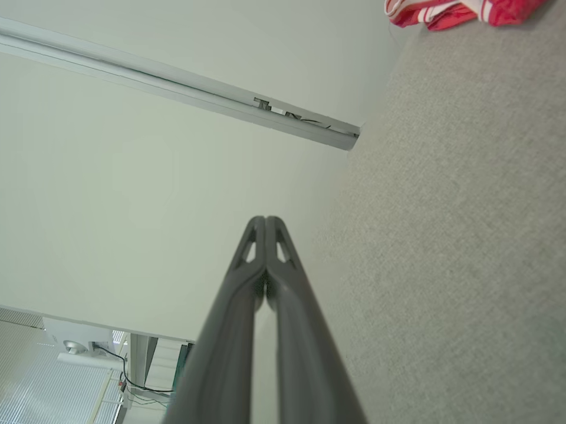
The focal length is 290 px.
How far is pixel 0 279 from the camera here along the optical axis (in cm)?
96.0

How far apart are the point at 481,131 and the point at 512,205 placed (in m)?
0.060

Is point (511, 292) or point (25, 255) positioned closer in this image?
point (511, 292)

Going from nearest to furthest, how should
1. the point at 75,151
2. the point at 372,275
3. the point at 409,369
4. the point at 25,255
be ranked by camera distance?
the point at 409,369 → the point at 372,275 → the point at 75,151 → the point at 25,255

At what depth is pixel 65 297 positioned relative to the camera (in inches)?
40.37

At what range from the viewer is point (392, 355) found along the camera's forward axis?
22.4cm

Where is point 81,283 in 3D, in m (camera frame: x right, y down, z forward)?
(-0.715, 0.255, 0.987)

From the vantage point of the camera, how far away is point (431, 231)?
218 mm

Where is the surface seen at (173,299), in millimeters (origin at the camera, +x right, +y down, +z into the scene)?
(-409, 326, 1065)

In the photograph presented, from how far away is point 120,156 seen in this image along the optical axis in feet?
2.341

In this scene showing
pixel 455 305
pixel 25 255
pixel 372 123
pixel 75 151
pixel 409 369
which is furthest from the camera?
pixel 25 255

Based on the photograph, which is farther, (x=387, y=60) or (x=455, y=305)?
(x=387, y=60)

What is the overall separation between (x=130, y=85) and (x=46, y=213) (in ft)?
1.607

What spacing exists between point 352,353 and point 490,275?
0.150 m

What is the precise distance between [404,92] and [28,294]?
135.7cm

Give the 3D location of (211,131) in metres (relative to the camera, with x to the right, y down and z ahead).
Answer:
(-0.173, -0.196, 0.687)

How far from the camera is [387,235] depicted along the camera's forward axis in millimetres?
269

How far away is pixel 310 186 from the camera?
79.2 cm

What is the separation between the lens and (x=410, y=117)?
28.6 centimetres

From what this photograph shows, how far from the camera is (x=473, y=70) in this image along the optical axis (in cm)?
21.8

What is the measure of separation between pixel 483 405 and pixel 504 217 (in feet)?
0.339

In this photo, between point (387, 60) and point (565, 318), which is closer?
point (565, 318)

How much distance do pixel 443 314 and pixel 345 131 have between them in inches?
23.07
